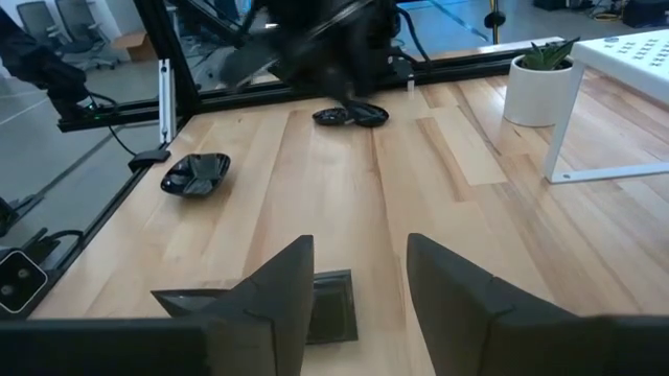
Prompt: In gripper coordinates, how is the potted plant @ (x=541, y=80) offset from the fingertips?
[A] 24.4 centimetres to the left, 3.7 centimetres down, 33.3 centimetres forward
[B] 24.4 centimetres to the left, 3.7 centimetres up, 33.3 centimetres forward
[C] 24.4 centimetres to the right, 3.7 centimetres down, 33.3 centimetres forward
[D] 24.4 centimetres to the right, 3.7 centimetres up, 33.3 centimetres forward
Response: D

